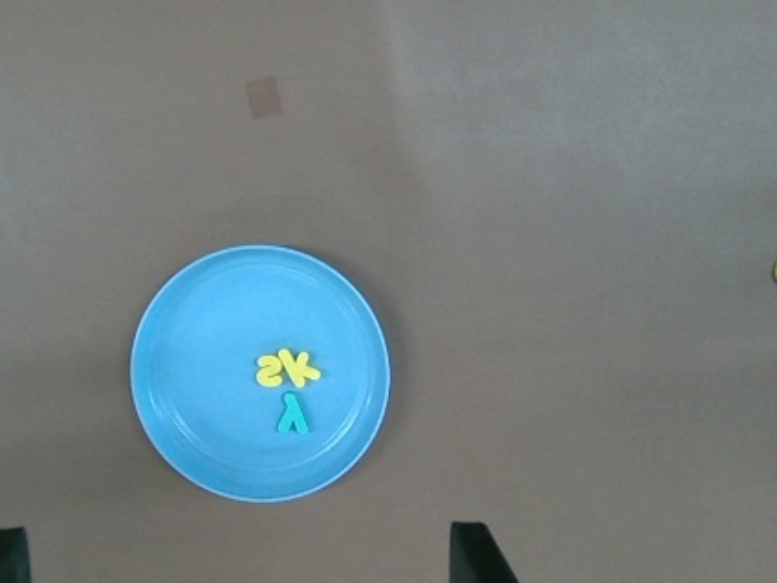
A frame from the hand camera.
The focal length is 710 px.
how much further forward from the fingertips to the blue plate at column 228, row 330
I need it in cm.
about 39.2 cm

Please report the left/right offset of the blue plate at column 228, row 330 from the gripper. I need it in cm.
left 3.7 cm

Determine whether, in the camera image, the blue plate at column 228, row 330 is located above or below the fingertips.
above

